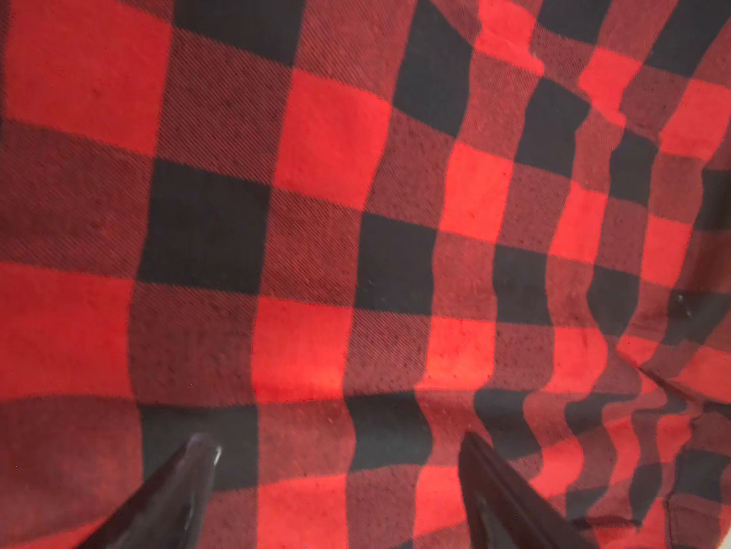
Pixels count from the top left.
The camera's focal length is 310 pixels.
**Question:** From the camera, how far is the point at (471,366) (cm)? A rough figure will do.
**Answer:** 16 cm

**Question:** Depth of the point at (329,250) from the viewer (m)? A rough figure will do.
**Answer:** 0.13 m

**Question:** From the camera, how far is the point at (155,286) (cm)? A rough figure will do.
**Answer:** 10 cm

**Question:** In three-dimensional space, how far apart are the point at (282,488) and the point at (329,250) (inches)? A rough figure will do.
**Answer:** 4 in

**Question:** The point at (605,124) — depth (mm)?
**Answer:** 188 mm

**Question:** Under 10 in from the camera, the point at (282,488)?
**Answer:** Yes

